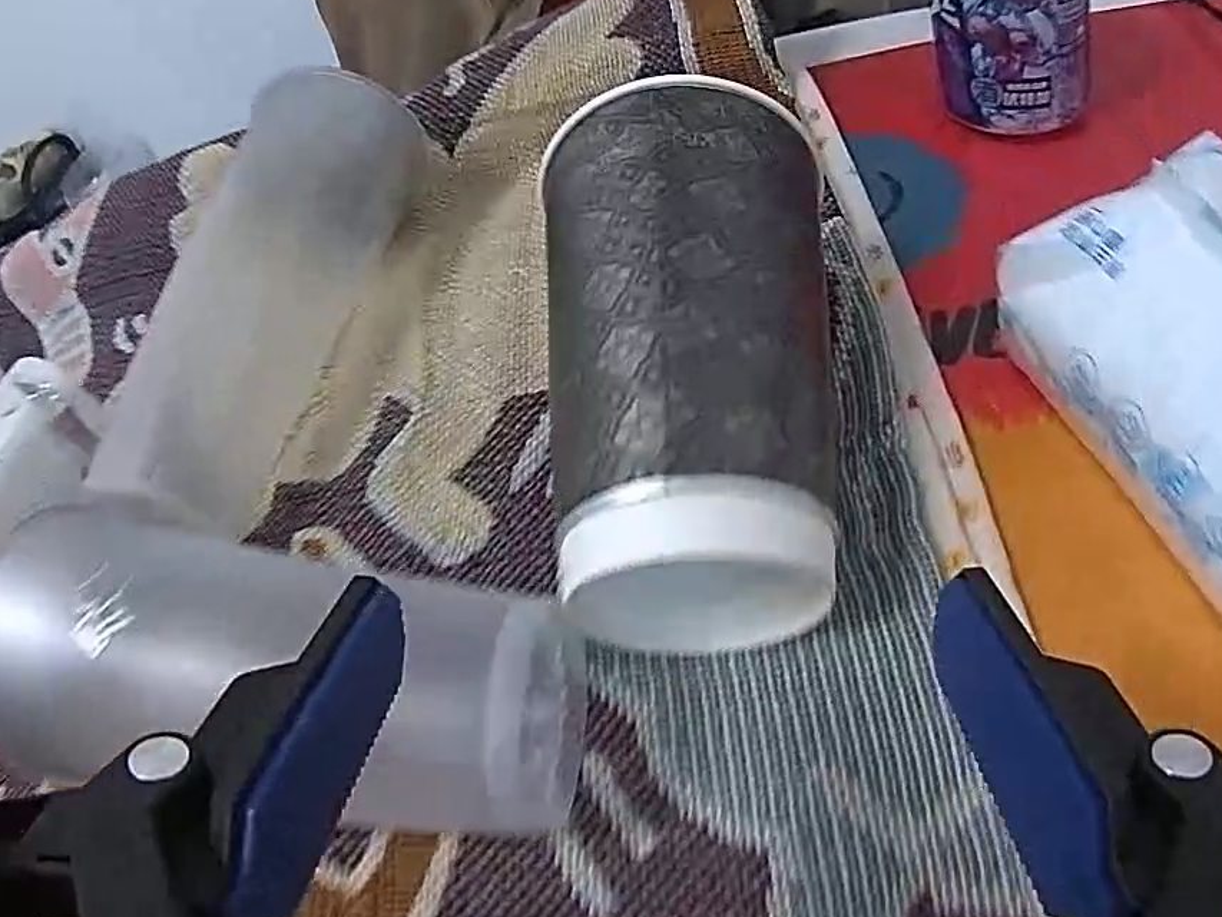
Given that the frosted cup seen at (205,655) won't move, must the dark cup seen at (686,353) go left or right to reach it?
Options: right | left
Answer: left
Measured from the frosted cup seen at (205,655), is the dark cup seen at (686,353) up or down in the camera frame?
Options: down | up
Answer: up
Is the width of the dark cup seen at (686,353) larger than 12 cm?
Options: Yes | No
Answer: No
